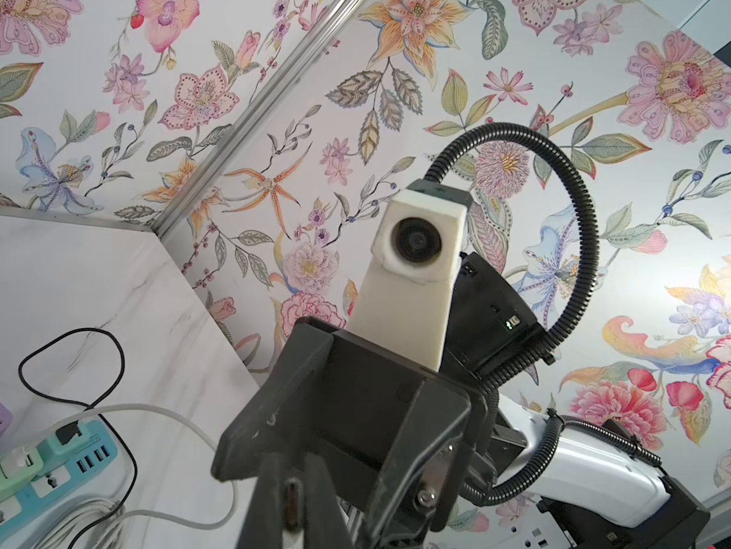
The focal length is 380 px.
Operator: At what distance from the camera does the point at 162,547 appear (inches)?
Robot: 15.8
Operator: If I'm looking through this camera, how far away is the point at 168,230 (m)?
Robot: 0.884
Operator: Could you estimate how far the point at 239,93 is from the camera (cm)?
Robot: 76.0
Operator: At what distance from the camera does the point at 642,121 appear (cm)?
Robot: 71.7
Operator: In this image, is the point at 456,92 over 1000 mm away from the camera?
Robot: No
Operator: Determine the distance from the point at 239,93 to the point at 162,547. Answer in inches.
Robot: 29.4
